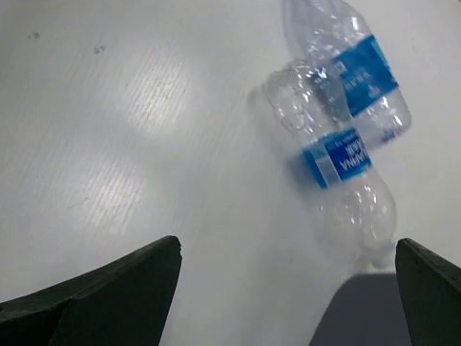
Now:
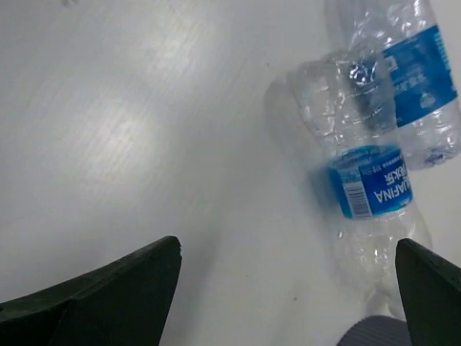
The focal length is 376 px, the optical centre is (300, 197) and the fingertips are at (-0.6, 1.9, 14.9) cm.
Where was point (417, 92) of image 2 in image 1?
[365, 86]
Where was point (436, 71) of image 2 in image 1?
[377, 68]
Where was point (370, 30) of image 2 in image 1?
[321, 44]
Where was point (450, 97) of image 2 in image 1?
[391, 87]
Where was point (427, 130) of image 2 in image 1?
[378, 115]
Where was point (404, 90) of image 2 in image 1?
[354, 86]
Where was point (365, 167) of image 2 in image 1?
[330, 144]
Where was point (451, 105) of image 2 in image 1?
[394, 93]
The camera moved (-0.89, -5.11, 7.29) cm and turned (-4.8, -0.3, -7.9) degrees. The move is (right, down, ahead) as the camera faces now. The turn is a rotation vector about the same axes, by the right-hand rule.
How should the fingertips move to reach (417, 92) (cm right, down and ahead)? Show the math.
Same point in image 1: (365, 86)
Lens distortion: small
Without the rotation = (365, 86) rotated by (4.8, 0.3, 7.9) degrees = (386, 61)
Shift in x = 386 - 417 = -31 px
Pixels from centre = 386 - 300 = 86 px
Depth = (focal length * move right - pixels from centre * move ahead) / shift = (376 * (-0.89) - 86 * 7.29) / (-31) = (-334.64 - 626.94) / (-31) = -961.58 / (-31) = 31.0 cm
Right of the camera ~ 9.7 cm
Down from the camera ~ -8.8 cm
From the fingertips = (right, down, depth) - fingertips = (9.7, -8.8, 31.0) - (-0.6, 1.9, 14.9) = (10.3, -10.7, 16.1) cm
If I closed now, would that point be between the fingertips? no
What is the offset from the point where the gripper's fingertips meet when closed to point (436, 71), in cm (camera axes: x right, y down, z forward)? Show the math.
Same point in image 1: (377, 68)
Lens distortion: small
Without the rotation = (377, 68) rotated by (4.8, 0.3, 7.9) degrees = (401, 44)
Shift in x = 401 - 436 = -35 px
Pixels from centre = 401 - 300 = 101 px
Depth = (focal length * move right - pixels from centre * move ahead) / shift = (376 * (-0.89) - 101 * 7.29) / (-35) = (-334.64 - 736.29) / (-35) = -1070.93 / (-35) = 30.6 cm
Right of the camera ~ 11.2 cm
Down from the camera ~ -10.4 cm
From the fingertips = (right, down, depth) - fingertips = (11.2, -10.4, 30.6) - (-0.6, 1.9, 14.9) = (11.8, -12.3, 15.7) cm
If I closed now, would that point be between the fingertips? no
